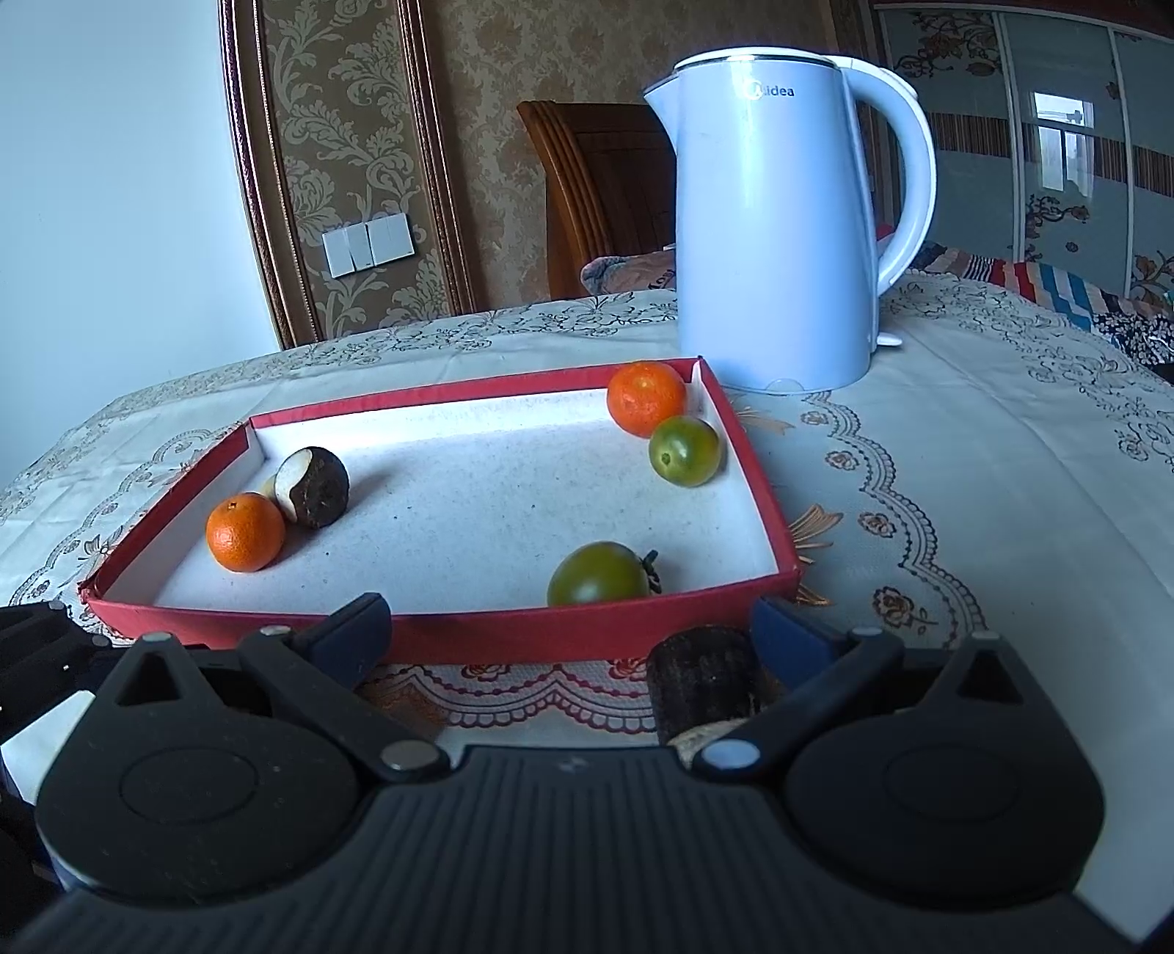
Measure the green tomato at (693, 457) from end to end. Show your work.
Actual size ≈ 3.5 cm
Opposite edges: (657, 427), (715, 476)
Size in the image = √((715 - 657)² + (476 - 427)²) = 76 px
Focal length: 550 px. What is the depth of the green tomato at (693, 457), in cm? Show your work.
Depth = focal length · actual size / size in the image = 550 · 3.5 / 76 = 25.3 cm
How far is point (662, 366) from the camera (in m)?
0.295
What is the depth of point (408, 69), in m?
0.849
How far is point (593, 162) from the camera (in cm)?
113.3
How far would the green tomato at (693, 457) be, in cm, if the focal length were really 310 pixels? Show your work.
Depth = focal length · actual size / size in the image = 310 · 3.5 / 76 = 14.3 cm
